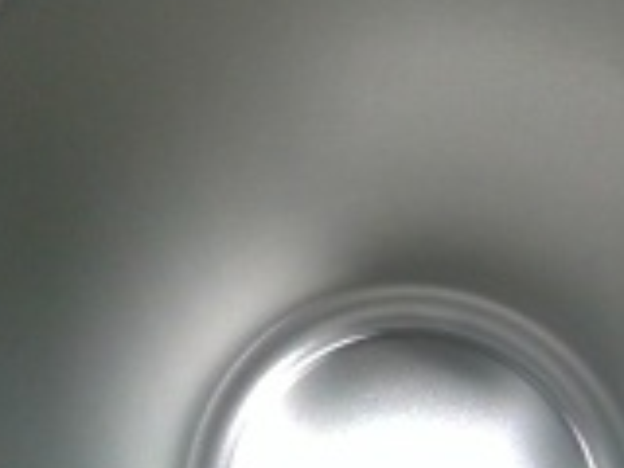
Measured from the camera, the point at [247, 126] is 11.4cm away.
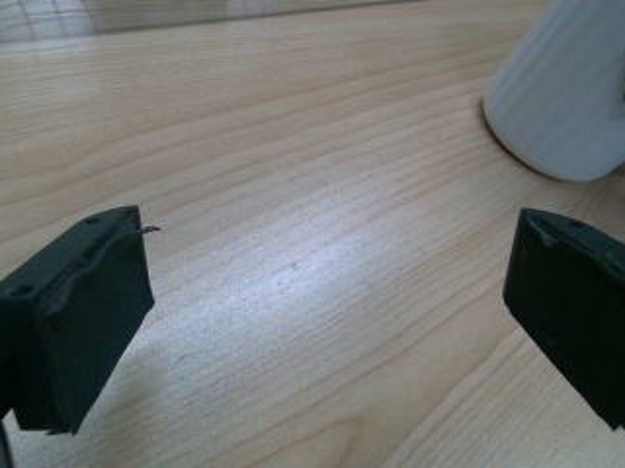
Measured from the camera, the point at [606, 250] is 7.8cm away.
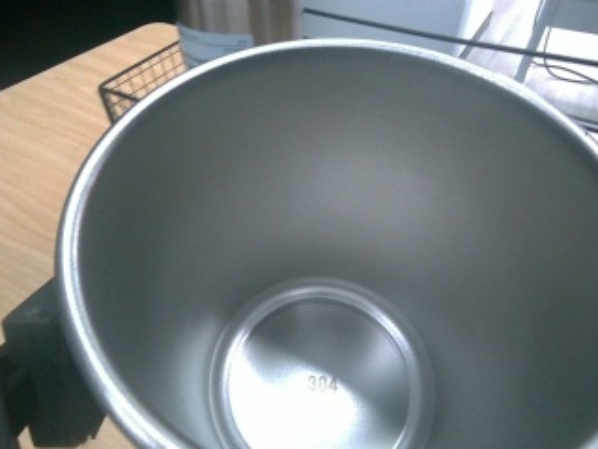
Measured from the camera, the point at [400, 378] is 12.7cm away.
